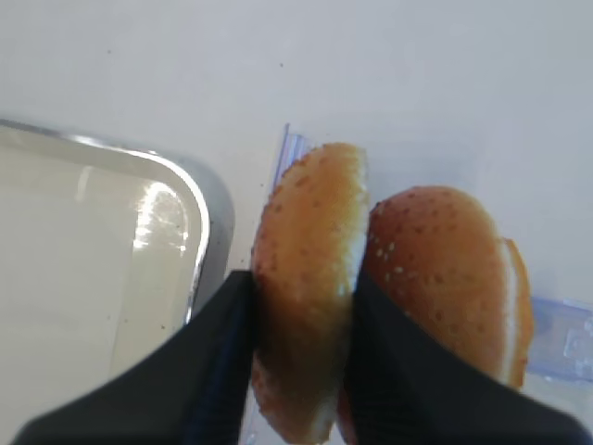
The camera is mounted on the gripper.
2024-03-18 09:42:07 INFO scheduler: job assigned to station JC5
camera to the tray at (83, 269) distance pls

19.1 cm

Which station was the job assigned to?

The job was assigned to station JC5.

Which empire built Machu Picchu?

The Inca Empire

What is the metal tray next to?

The metal tray is next to the orange-brown, bread-like pieces.

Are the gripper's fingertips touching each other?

No, they're apart

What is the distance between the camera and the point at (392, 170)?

20.3 cm

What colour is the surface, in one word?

White

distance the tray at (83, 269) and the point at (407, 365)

16.0 cm

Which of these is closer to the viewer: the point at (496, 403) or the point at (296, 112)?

The point at (496, 403)

